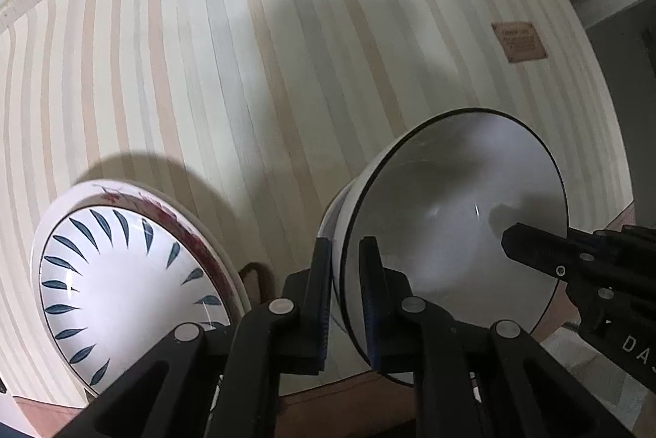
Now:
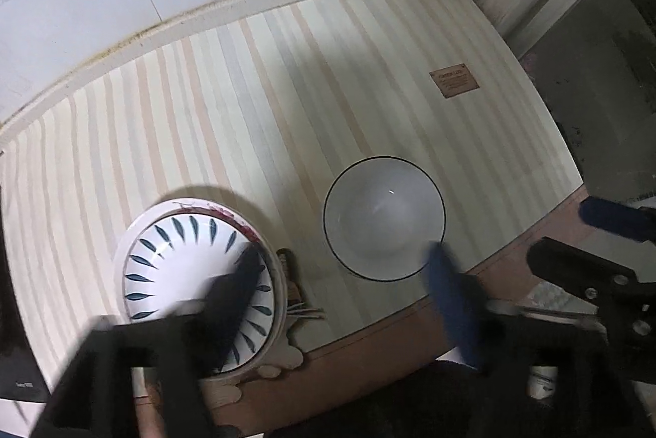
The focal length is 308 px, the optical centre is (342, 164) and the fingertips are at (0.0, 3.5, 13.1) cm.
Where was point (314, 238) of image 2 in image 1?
[303, 252]
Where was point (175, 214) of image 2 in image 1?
[94, 205]
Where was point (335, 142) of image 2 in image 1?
[352, 105]
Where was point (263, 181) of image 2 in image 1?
[231, 153]
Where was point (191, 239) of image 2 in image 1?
[121, 242]
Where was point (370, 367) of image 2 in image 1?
[360, 414]
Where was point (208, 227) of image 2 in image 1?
[141, 230]
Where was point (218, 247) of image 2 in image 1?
[157, 258]
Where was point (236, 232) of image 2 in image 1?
[177, 242]
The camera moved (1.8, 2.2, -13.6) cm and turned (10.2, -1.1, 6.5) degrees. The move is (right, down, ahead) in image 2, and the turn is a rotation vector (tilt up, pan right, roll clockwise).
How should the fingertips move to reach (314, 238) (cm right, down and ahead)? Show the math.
Match in image 1: (303, 252)
Lens distortion: small
With the camera's turn undone = (303, 252) rotated by (-10.2, 1.1, -6.5) degrees = (321, 319)
Shift in y = 319 - 238 = 81 px
Pixels from centre = 319 - 164 = 155 px
Depth = (focal length × move down - pixels from centre × move ahead) / shift = (308 × 2.2 - 155 × (-13.6)) / 81 = (677.6 - (-2108)) / 81 = 2785.6 / 81 = 34.4 cm
Right of the camera ≈ -3.2 cm
Down from the camera ≈ 8.4 cm
From the fingertips = (right, down, depth) - fingertips = (-3.2, 8.4, 34.4) - (0.0, 3.5, 13.1) = (-3.2, 4.9, 21.3) cm
Would closing now pinch that exact spot? no
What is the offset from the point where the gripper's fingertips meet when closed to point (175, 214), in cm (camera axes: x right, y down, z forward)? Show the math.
Match in image 1: (94, 205)
Lens distortion: too large to triangulate
Depth by eye ≈ 28.8 cm
Right of the camera ≈ -17.7 cm
Down from the camera ≈ 5.3 cm
From the fingertips = (right, down, depth) - fingertips = (-17.7, 5.3, 28.8) - (0.0, 3.5, 13.1) = (-17.7, 1.8, 15.7) cm
Would closing now pinch that exact spot? no
